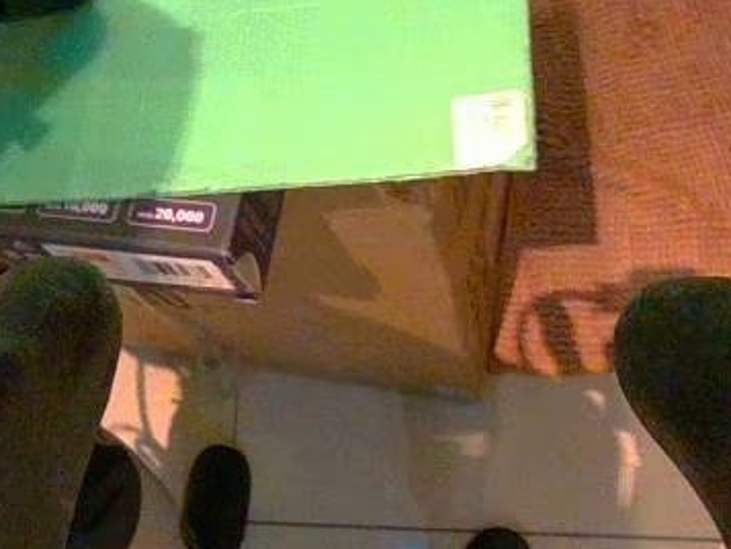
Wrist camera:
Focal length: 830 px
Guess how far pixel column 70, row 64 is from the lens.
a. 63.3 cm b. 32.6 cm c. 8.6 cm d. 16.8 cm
b
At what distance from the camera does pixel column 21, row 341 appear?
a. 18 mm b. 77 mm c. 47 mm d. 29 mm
b
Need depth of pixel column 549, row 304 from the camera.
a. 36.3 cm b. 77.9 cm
b
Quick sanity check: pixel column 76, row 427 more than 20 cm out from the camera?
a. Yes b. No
b
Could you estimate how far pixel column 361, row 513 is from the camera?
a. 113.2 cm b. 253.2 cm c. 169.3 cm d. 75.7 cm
d
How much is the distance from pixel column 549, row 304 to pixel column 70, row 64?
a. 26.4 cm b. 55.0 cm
b
